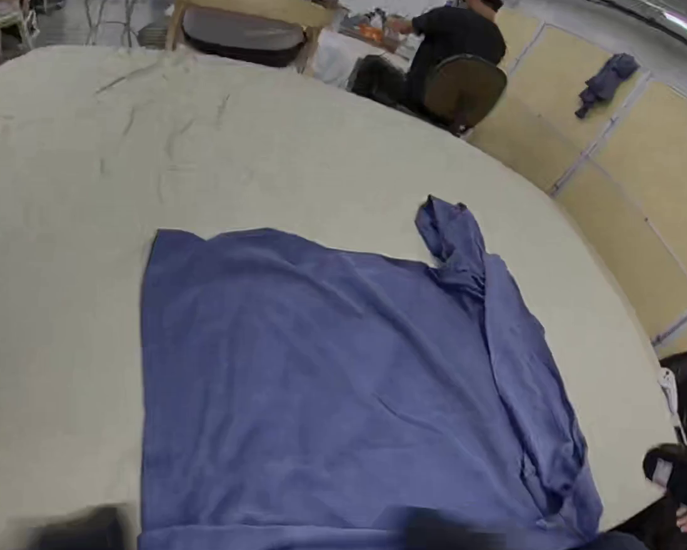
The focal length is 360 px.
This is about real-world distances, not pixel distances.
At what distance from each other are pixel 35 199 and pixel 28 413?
0.253m

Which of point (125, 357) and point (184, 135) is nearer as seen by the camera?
point (125, 357)

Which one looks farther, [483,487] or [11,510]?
[483,487]

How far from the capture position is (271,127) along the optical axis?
1.965 feet

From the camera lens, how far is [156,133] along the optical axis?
456 millimetres

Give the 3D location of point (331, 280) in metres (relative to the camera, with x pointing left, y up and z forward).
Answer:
(0.012, -0.005, 0.377)

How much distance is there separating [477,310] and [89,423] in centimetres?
45.6

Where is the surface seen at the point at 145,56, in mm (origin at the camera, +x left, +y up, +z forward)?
(463, 605, 734)

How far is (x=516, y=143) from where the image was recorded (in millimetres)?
2133

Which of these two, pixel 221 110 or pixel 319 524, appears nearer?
pixel 319 524

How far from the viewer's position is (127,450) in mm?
185

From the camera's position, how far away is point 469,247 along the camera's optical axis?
53.5 cm

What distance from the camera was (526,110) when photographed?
208.0 centimetres

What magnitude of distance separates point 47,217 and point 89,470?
268 millimetres

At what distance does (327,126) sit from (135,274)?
54.4 centimetres

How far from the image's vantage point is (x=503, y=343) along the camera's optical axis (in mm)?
432

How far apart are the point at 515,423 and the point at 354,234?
298 mm

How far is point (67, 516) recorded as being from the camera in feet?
0.448

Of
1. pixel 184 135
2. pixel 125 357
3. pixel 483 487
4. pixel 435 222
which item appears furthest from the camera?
pixel 435 222

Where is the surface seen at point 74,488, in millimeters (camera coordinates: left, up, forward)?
(169, -132, 151)

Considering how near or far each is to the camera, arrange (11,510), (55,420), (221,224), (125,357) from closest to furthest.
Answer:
(11,510) < (55,420) < (125,357) < (221,224)

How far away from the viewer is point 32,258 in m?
0.243

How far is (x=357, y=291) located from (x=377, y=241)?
0.108m
